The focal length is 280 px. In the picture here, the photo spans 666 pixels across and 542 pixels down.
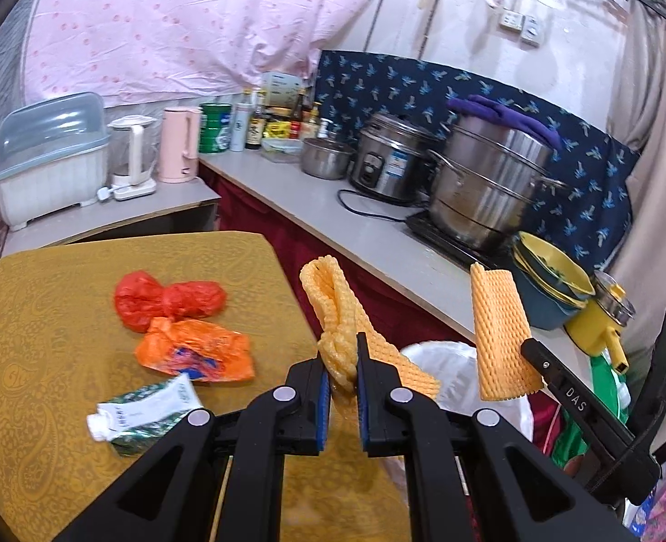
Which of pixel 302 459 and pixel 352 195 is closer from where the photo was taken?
pixel 302 459

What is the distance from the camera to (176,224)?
0.748 m

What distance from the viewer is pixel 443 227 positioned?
2.134 ft

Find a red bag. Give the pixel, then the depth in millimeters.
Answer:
[169,299], 325 millimeters

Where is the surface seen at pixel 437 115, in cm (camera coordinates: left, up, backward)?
(-37.5, 56.4, -85.5)

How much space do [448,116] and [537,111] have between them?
0.330 m

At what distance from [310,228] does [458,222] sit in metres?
0.347

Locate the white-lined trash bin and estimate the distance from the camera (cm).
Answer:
(438, 359), 42.5 cm

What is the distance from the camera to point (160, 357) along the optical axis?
28.4 centimetres

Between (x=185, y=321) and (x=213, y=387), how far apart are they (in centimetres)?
9.9

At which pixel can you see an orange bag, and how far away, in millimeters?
[196, 346], 311 millimeters

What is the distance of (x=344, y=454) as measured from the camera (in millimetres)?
262

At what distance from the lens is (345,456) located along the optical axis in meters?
0.260

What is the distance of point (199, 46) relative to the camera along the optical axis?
0.663 meters

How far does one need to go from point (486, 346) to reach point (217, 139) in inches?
40.36

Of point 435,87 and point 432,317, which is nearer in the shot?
point 432,317

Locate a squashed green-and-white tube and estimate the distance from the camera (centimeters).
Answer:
(145, 411), 20.2 centimeters

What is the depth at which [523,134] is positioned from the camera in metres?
0.435

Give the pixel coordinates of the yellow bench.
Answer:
(45,317)

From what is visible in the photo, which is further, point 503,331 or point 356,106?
point 356,106

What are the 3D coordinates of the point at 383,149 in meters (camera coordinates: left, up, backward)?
(-0.147, 0.359, -0.768)

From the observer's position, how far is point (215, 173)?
0.839 metres

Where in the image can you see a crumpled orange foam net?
[337,303]
